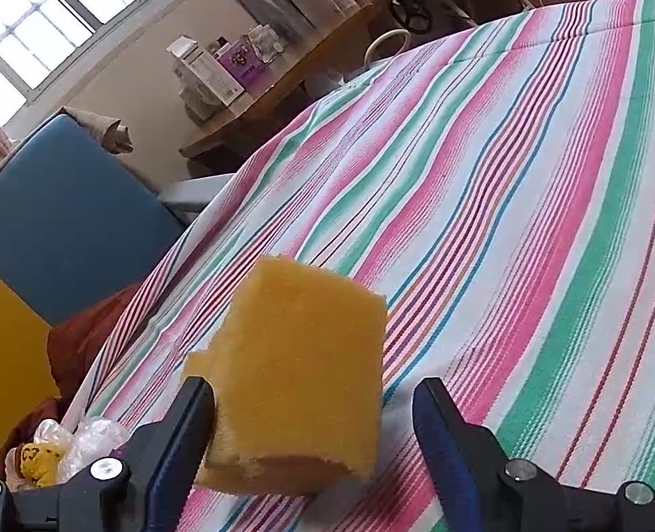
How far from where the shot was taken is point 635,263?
4.64 inches

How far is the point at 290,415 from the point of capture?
3.90 inches

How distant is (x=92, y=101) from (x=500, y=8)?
154.5 centimetres

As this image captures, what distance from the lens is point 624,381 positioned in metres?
0.097

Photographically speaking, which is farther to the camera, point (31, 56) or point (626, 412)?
point (31, 56)

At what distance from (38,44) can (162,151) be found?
0.584 m

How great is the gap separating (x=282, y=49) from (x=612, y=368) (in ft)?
4.413

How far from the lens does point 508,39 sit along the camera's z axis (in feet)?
1.016

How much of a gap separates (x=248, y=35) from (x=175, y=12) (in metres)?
0.284

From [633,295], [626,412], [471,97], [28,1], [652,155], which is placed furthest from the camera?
[28,1]

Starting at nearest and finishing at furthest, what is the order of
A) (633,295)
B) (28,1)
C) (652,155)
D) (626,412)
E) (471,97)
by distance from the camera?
(626,412), (633,295), (652,155), (471,97), (28,1)

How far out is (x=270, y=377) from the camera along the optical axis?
100 mm

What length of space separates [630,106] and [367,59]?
0.710m

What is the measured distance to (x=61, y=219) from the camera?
814 millimetres

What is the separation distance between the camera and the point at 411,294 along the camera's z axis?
0.186m

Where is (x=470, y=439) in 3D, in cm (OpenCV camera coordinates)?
(3.2, 3.8, 8.6)

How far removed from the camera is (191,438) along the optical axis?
91mm

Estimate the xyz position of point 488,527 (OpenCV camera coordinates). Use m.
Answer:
(0.029, 0.047, 0.063)

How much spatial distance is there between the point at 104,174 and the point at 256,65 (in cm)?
53.2

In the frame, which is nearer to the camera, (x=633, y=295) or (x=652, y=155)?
(x=633, y=295)

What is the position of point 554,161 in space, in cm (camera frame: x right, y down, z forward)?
(10.9, -5.0, 18.0)

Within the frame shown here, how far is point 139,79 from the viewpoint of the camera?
1.129 metres

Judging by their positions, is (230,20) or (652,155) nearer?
(652,155)
